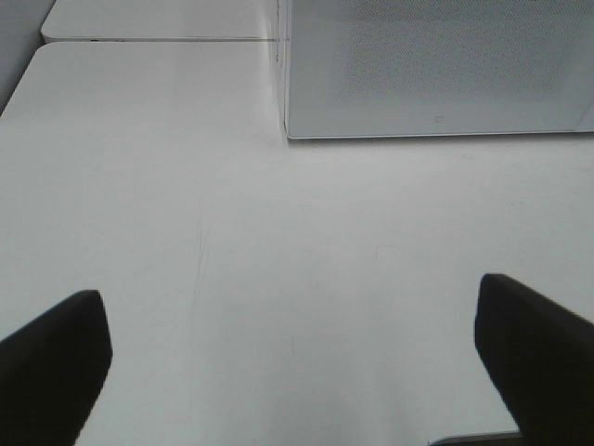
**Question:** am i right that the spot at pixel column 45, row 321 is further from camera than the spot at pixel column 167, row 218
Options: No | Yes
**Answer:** No

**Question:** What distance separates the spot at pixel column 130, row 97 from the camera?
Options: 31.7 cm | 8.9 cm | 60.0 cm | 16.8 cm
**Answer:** 60.0 cm

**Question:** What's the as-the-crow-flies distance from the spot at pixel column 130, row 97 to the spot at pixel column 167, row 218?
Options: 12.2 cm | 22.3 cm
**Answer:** 22.3 cm

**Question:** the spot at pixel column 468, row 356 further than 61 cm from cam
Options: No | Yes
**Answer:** No

